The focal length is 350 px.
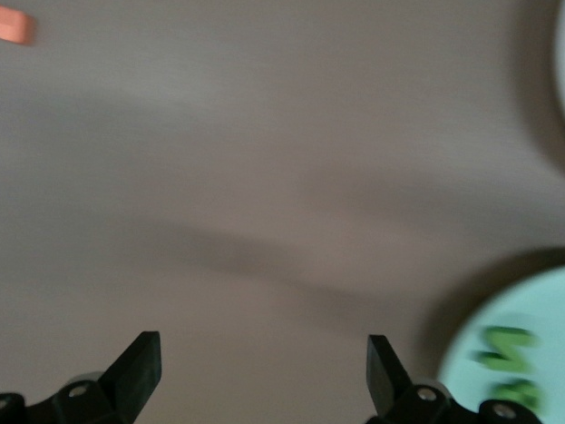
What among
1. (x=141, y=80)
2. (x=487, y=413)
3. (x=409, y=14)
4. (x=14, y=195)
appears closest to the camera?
(x=487, y=413)

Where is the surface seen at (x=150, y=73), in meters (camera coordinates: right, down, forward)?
(-0.090, -0.094, 0.239)

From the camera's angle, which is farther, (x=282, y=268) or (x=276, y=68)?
(x=282, y=268)

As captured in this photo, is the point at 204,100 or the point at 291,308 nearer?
the point at 204,100

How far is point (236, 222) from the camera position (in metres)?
0.254

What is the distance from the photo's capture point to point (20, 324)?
286mm

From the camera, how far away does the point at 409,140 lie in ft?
0.763

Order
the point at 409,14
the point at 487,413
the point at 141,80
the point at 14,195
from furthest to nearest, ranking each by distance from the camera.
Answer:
the point at 14,195
the point at 141,80
the point at 409,14
the point at 487,413

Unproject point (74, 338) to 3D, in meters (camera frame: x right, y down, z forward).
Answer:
(-0.169, 0.103, 0.284)

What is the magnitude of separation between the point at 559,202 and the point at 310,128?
17.4 cm

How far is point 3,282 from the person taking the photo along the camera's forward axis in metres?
0.280

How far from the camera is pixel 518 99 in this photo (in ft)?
0.727

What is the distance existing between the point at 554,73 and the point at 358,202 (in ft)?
0.471

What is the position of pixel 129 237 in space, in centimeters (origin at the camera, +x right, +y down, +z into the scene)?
(-11.5, 1.9, 26.3)

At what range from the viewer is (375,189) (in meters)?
0.241

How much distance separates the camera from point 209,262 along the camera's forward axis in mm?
261

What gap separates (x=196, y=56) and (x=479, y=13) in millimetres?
180

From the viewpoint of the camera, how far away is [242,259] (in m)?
0.258

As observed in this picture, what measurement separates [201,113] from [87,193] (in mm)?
105

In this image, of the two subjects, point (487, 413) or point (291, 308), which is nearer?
point (487, 413)

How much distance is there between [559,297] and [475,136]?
0.127 meters

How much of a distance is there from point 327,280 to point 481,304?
11.2 cm

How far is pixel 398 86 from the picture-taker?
0.745 ft
